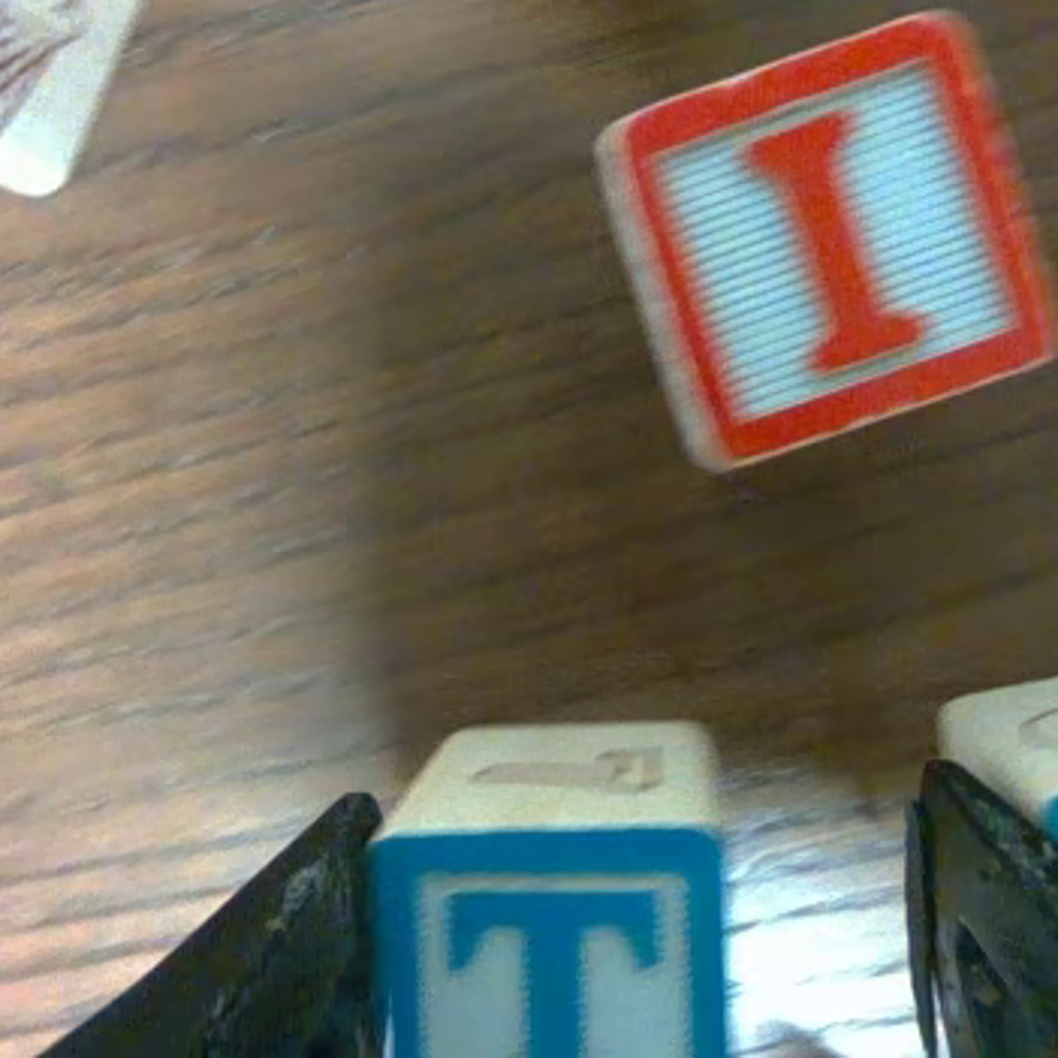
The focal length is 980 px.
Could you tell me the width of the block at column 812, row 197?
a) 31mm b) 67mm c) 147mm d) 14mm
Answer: a)
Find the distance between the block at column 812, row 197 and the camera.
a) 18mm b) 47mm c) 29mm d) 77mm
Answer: d)
